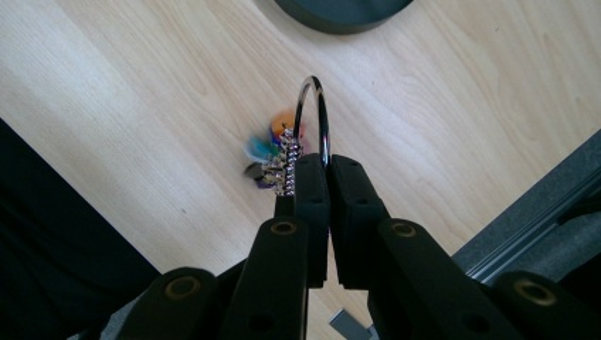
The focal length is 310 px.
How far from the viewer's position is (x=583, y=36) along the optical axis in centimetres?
30.8

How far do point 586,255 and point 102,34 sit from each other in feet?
5.36

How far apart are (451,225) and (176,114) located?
0.29 meters

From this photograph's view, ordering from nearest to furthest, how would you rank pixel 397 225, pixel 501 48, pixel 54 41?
pixel 397 225
pixel 54 41
pixel 501 48

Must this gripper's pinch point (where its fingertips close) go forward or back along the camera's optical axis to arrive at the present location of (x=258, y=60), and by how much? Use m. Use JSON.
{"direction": "forward", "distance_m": 0.152}

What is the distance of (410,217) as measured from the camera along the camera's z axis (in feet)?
1.01

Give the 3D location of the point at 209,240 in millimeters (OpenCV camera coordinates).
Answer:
(-83, 64, 280)

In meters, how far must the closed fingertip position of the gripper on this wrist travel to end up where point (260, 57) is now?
0.19

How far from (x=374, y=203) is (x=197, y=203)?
0.737 feet

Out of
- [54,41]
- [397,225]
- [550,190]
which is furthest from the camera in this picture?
[550,190]

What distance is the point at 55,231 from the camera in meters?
0.34

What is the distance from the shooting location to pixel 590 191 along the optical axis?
3.759 feet

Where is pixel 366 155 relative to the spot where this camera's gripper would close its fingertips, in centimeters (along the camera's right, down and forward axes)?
(5.4, -2.0, 17.9)

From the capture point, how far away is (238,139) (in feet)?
0.89

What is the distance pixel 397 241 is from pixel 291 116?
0.22 meters

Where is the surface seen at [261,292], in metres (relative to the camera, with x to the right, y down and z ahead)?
(-0.007, 0.022, 0.054)

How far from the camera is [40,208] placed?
0.34 metres

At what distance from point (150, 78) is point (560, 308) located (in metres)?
0.28

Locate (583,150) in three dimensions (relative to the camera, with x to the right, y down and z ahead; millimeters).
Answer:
(1035, -69, 1117)

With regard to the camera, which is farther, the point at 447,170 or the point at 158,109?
the point at 447,170

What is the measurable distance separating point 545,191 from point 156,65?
1347 millimetres

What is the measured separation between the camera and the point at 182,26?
25.1 centimetres

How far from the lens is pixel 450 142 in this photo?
0.994ft

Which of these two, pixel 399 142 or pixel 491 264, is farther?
pixel 491 264

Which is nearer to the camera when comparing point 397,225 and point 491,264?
point 397,225

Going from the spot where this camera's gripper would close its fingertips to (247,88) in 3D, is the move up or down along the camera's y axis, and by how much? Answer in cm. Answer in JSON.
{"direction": "up", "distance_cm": 7.7}

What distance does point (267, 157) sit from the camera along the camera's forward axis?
0.903 ft
